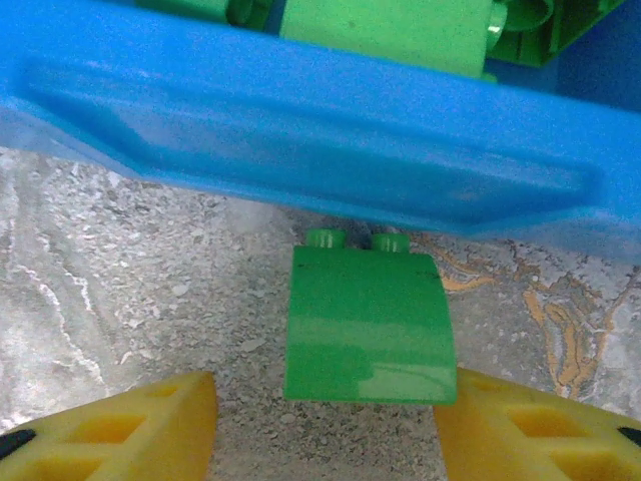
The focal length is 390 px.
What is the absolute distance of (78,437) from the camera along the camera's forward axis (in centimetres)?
6.6

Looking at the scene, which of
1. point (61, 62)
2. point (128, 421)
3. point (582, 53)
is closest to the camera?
point (61, 62)

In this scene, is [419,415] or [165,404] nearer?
[165,404]

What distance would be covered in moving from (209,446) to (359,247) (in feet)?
0.195

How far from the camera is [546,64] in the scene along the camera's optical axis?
0.107 m

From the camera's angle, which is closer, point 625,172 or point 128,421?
point 625,172

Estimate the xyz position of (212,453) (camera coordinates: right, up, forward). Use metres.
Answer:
(-0.027, -0.053, 0.096)

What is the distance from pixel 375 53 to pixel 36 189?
8.9 cm

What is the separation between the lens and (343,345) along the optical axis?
0.235ft

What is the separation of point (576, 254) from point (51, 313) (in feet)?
0.457

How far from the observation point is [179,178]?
0.246 ft

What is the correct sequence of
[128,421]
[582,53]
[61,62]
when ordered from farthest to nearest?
[582,53], [128,421], [61,62]

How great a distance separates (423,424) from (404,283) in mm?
45

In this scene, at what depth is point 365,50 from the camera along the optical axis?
7.1 cm

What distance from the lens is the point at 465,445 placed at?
0.247 ft

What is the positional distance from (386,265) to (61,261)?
80 mm

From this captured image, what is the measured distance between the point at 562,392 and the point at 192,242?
0.106 m

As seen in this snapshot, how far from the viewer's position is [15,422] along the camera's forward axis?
0.305 ft

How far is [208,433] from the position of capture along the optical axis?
0.290 ft

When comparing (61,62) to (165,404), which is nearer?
(61,62)

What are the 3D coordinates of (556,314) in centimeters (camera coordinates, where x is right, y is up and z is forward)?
(6.4, -2.0, 10.6)

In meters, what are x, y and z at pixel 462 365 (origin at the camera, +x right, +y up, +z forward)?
(0.037, -0.033, 0.103)

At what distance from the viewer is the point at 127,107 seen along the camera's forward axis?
0.165ft

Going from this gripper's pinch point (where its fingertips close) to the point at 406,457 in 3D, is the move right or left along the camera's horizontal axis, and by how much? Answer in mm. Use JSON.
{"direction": "right", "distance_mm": 21}

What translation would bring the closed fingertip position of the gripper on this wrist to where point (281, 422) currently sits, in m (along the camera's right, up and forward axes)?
(-0.011, -0.010, 0.005)

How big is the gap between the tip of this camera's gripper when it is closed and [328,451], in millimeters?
18

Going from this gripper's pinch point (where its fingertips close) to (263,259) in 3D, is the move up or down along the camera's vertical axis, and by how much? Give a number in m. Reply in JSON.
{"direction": "up", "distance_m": 0.031}
